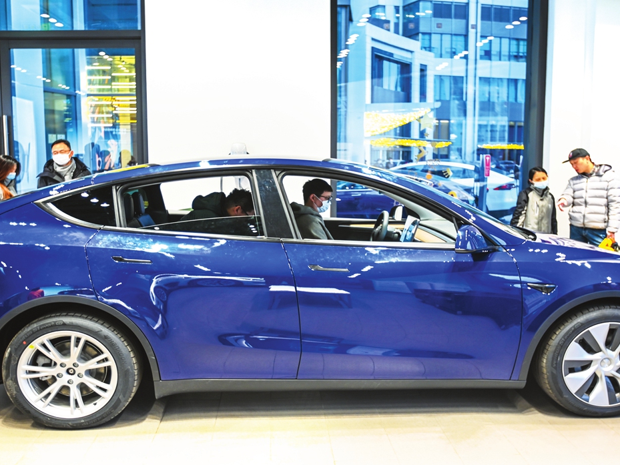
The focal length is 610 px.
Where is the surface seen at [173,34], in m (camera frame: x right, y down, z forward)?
(-1.33, -1.93, 5.96)

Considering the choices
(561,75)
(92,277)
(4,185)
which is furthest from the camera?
(561,75)

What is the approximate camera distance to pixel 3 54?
6182mm

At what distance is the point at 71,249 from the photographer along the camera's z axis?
9.82 feet

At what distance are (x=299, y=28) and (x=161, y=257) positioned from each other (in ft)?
12.3

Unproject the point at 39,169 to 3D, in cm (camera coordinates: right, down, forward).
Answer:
(-283, -65, 641)

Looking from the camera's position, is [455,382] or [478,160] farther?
[478,160]

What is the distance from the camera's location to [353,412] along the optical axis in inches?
131

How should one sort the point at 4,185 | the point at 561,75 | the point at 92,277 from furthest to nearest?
the point at 561,75, the point at 4,185, the point at 92,277

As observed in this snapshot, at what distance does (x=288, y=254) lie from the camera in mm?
3004

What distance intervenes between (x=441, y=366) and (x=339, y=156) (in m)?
3.83

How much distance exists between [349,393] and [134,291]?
1.42 metres

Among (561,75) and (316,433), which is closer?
(316,433)

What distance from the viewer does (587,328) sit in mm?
3085

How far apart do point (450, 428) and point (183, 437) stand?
1.36 metres

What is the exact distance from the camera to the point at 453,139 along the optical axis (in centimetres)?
673

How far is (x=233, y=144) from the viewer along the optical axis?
19.6ft

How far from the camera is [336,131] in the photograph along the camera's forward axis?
636 cm

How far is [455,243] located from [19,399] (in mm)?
2322

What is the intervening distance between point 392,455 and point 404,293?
76cm

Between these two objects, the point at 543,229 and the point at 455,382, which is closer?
the point at 455,382

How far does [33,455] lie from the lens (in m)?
2.88

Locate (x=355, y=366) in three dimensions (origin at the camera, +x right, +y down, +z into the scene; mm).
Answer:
(227, 671, 3046)
